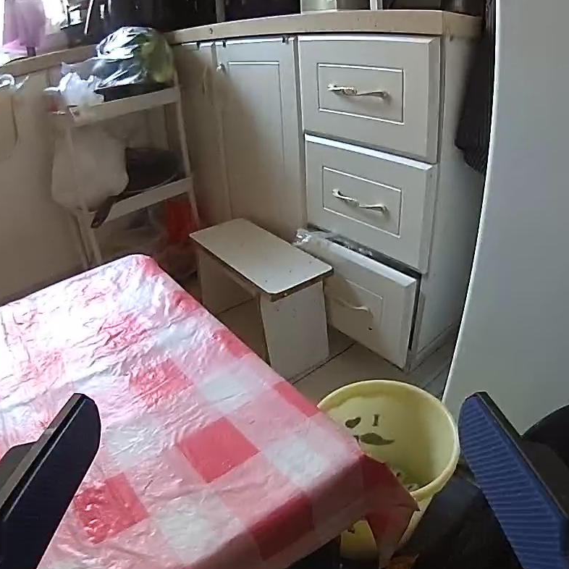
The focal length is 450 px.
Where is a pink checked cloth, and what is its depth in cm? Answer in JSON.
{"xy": [221, 477], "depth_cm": 34.0}
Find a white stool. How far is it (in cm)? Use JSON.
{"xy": [241, 258], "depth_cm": 101.8}
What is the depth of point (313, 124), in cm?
90.9
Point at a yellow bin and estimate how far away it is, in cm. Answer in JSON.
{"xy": [397, 424], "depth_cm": 68.3}
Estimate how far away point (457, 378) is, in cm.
65.9
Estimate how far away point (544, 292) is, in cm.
49.5
